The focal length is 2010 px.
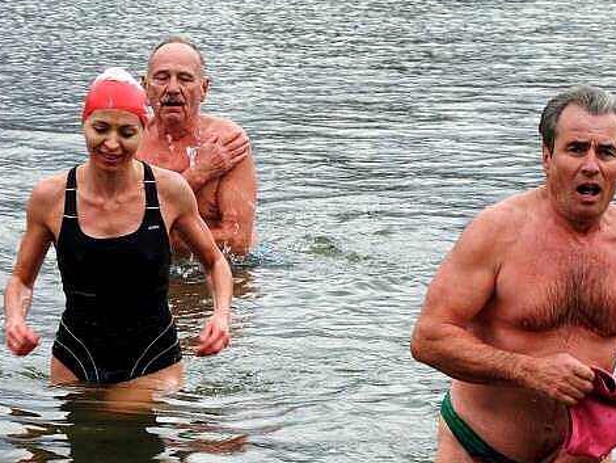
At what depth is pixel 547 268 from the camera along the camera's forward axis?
23.0 ft

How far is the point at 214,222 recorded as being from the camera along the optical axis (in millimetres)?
12556

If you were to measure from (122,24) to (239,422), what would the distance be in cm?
1726

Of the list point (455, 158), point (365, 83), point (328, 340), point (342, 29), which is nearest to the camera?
point (328, 340)

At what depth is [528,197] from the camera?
23.5 feet

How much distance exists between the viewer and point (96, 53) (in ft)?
76.9

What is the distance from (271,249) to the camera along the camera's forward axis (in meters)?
13.3

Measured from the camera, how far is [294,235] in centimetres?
1377

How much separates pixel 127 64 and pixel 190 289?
10.7m

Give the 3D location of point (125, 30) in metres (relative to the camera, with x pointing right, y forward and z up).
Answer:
(-2.30, 25.37, 2.52)

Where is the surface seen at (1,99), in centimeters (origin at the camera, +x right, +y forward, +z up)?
(-300, 1981, 130)

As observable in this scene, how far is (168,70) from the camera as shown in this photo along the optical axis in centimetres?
1157

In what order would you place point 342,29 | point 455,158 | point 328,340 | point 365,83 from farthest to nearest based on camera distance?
point 342,29 > point 365,83 > point 455,158 > point 328,340

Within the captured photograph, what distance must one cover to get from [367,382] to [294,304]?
1687mm

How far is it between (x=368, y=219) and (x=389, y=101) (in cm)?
576

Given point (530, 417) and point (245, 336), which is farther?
point (245, 336)

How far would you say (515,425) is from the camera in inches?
286

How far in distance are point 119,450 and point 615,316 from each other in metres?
2.51

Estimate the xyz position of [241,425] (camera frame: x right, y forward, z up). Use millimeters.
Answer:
(-305, 9258, -894)

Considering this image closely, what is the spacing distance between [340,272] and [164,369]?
3771 mm

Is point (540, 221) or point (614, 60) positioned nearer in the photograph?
point (540, 221)

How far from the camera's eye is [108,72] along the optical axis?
28.1 ft

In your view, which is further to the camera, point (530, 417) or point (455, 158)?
point (455, 158)
